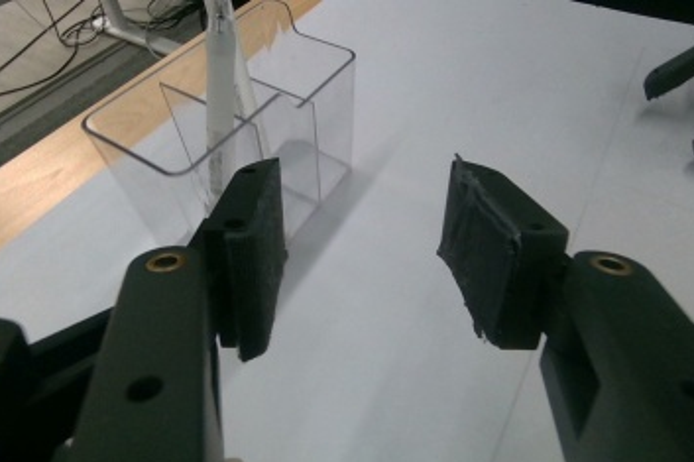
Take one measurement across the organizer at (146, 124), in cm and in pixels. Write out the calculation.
Real size ≈ 12.9 cm
Edge pixels: (138, 209), (352, 66)
Size in the image = √((352 - 138)² + (209 - 66)²) = 257 px
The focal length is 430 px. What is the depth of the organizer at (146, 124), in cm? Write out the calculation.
Distance = focal length × real size / size in the image = 430 × 12.9 / 257 = 21.6 cm
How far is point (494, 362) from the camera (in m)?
0.213
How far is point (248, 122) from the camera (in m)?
0.173
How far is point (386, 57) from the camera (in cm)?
38.1
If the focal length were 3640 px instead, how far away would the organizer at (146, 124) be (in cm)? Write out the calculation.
Distance = focal length × real size / size in the image = 3640 × 12.9 / 257 = 182.7 cm
